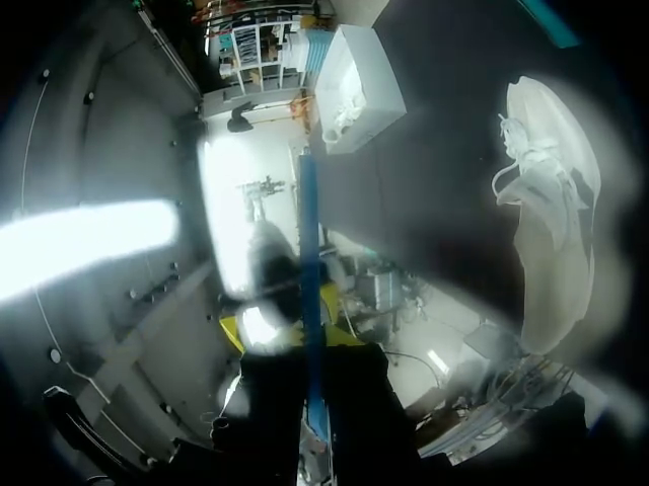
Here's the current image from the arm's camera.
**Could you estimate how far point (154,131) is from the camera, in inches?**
107.8 inches from the camera.

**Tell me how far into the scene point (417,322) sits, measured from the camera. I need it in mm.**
Approximately 1831 millimeters.

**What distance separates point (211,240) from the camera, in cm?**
452.9 centimeters from the camera.

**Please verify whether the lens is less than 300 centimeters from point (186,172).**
no

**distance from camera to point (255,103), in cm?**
It's roughly 403.9 centimeters from the lens.

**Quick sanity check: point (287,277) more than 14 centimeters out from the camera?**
yes

